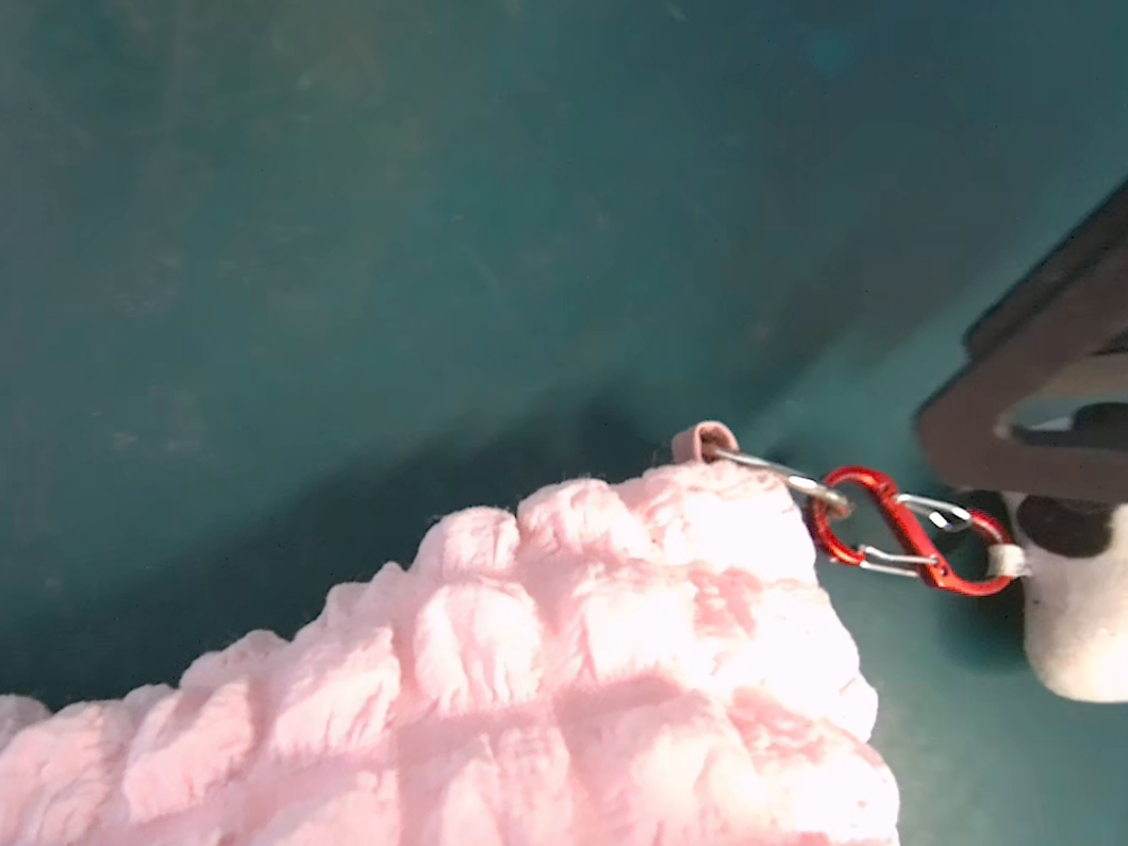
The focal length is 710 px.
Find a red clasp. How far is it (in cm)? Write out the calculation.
Pixel: (917, 564)
Opposite edges: (901, 575), (922, 497)
Apparent size = sqrt((922 - 901)^2 + (575 - 497)^2) = 81 px
Physical size: about 2.0 cm
Depth = focal length * physical size / apparent size = 710 * 2.0 / 81 = 17.5 cm
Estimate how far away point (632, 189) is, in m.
0.185
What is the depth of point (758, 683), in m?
0.111
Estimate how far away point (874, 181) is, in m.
0.191
